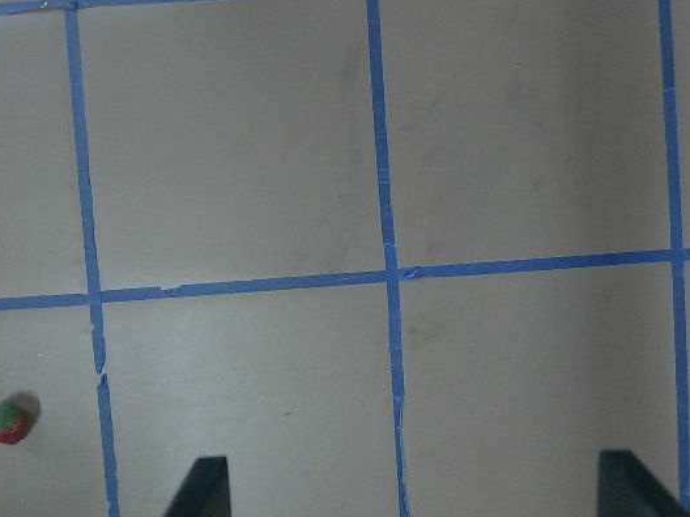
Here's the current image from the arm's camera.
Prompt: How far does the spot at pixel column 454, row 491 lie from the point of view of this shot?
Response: 50.7 cm

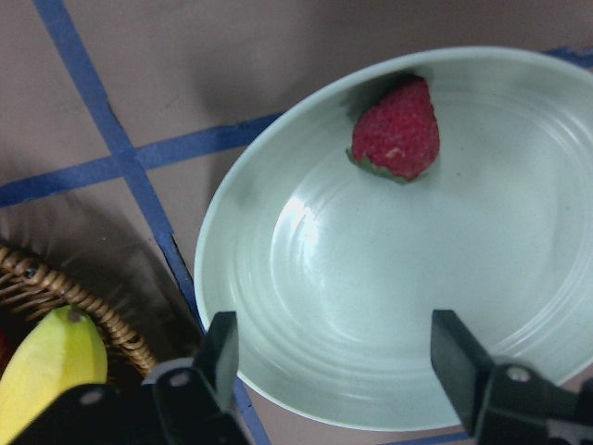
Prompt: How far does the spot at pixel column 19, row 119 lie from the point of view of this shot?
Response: 16.8 cm

